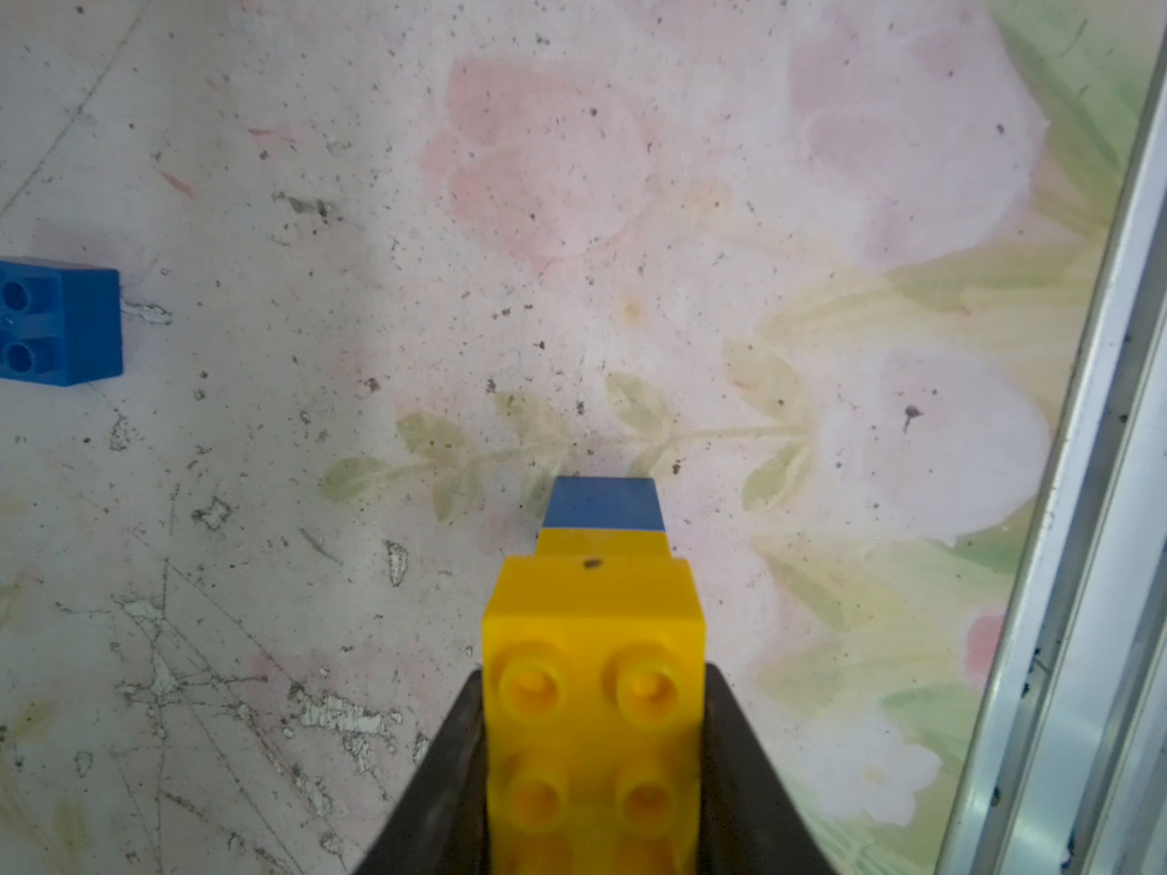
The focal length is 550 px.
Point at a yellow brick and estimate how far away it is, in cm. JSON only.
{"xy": [595, 625], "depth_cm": 7.6}
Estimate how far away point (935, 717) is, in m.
0.187
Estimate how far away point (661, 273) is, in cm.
16.5
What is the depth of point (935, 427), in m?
0.170
